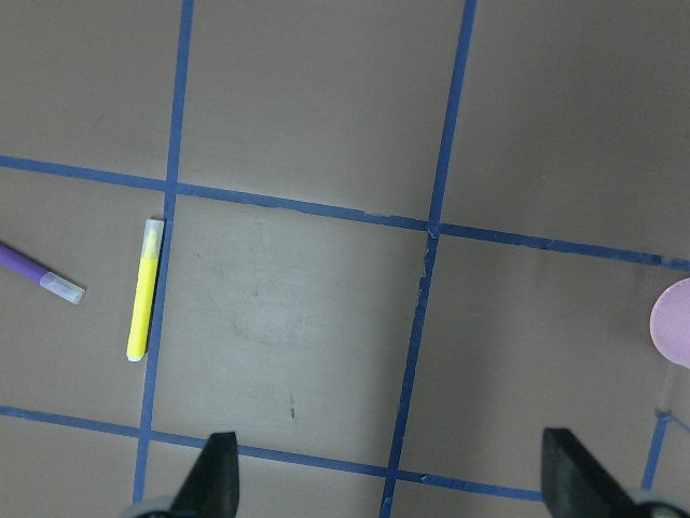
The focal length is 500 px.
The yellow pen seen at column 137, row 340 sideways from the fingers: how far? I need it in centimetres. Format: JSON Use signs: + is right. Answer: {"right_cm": -20.9}
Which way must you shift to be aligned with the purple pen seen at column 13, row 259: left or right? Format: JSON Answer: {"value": "left"}
